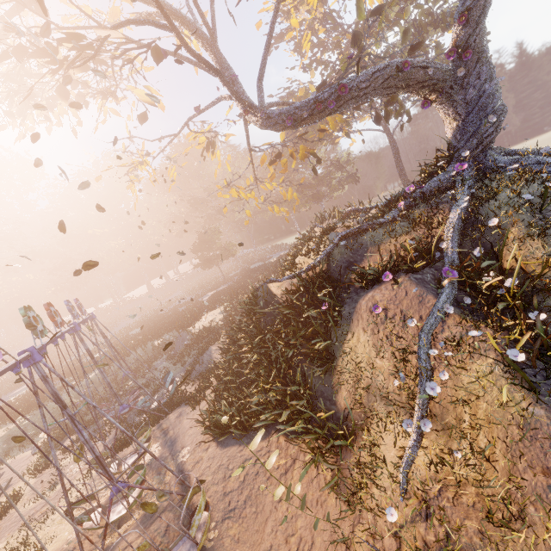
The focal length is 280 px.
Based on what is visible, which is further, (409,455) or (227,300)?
(227,300)

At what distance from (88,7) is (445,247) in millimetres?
25865

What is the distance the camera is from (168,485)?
9.70m

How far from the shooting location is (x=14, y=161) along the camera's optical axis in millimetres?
56562

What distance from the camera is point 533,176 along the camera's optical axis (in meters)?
8.26

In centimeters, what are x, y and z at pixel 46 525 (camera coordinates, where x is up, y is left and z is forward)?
(-921, 842, 1015)

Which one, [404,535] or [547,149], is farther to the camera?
[547,149]

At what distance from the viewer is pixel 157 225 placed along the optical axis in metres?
65.2

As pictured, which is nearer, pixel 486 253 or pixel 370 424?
pixel 370 424

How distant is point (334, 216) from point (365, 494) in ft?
63.2

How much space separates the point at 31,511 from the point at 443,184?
21.3 metres

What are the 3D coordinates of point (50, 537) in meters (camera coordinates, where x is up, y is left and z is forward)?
(-9.18, 7.88, 9.65)

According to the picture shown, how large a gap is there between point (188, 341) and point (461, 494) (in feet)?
70.8

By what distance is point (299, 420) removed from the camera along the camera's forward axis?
8.34 m

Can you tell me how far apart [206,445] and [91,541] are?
6453 millimetres

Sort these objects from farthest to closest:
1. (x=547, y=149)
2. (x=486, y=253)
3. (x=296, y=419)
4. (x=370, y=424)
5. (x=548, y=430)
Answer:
(x=547, y=149) → (x=296, y=419) → (x=486, y=253) → (x=370, y=424) → (x=548, y=430)

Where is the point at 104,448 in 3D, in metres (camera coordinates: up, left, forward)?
(-7.92, 7.84, 12.63)

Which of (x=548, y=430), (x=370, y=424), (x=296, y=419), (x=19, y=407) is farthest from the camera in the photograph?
(x=19, y=407)

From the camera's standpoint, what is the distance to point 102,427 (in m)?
16.0

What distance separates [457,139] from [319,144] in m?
28.3

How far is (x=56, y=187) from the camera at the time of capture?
2478 inches

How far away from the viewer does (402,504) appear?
16.1ft

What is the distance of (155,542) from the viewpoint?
25.1 ft
